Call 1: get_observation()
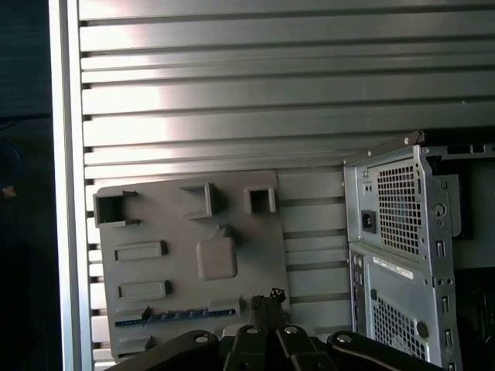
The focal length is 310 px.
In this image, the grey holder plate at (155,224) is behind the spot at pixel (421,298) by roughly 145 mm.
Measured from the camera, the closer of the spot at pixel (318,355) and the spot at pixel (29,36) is the spot at pixel (318,355).
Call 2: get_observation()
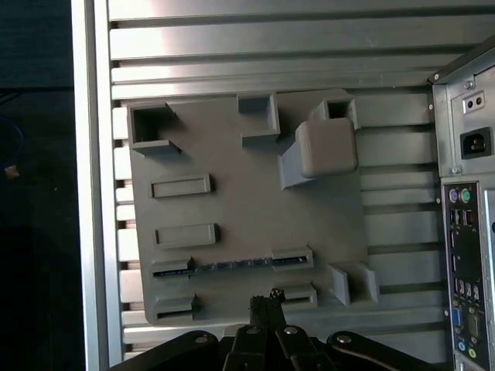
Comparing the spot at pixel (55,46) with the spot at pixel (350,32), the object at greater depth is the spot at pixel (55,46).
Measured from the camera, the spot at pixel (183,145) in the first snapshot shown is 377 mm away.
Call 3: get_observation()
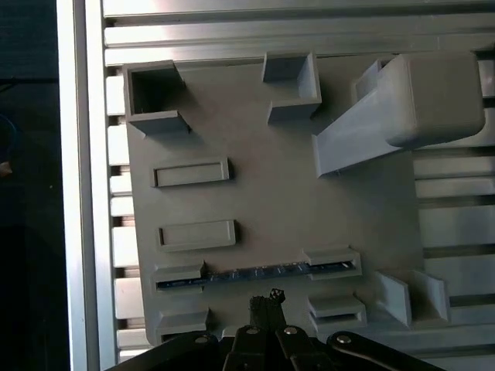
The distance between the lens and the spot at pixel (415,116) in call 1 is 384 mm.
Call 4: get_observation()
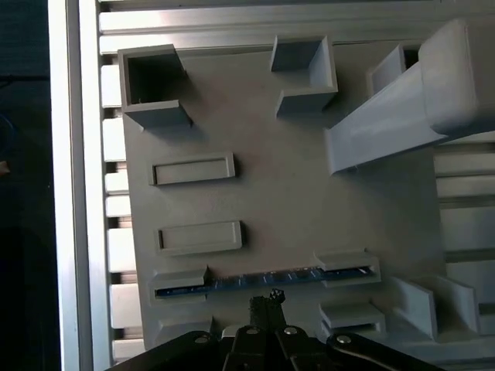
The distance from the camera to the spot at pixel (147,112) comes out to 180 mm.
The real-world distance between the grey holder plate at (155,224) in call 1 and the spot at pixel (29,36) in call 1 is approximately 1309 mm.
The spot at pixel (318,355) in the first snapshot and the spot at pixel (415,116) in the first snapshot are 378 mm apart.
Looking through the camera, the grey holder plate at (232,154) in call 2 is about 293 mm away.
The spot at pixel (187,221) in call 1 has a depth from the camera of 367 mm.
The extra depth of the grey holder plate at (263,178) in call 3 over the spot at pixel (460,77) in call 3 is 136 mm.
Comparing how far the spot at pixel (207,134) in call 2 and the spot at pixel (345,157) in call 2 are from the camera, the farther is the spot at pixel (207,134) in call 2.
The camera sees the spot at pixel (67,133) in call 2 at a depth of 1113 mm.
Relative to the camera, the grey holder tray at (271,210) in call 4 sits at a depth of 215 mm.
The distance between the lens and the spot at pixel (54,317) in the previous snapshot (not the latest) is 1028 mm.
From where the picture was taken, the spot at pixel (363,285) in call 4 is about 215 mm away.
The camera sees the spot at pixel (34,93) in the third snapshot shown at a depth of 1059 mm.
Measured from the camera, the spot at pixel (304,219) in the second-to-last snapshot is 234 mm away.
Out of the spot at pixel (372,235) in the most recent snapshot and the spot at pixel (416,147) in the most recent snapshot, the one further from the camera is the spot at pixel (372,235) in the most recent snapshot.
